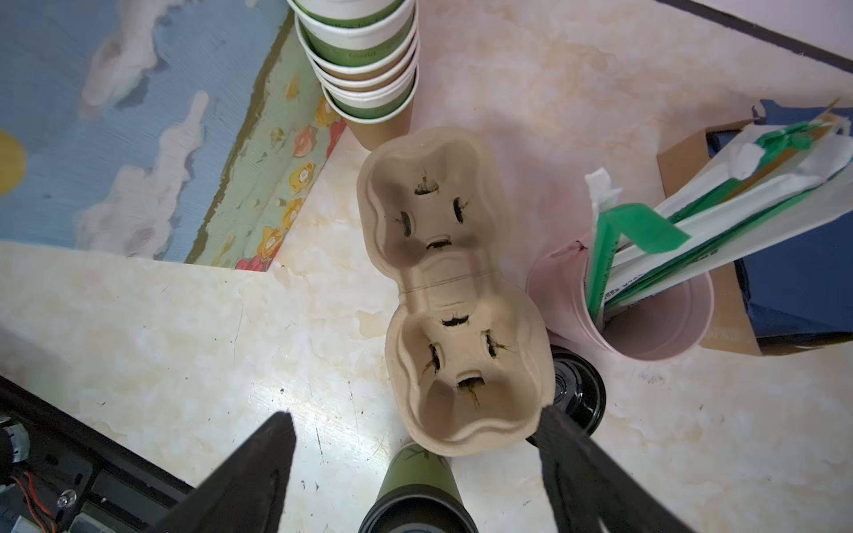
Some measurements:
### If the picture were flipped upside down, would the straw wrappers @ (745, 210) be above the stacked cups @ (364, 50)?
yes

### If the straw wrappers @ (745, 210) and the stacked cups @ (364, 50) were packed in a box in reverse order from how the photo shows them, which side would the stacked cups @ (364, 50) be on, left or right?
right

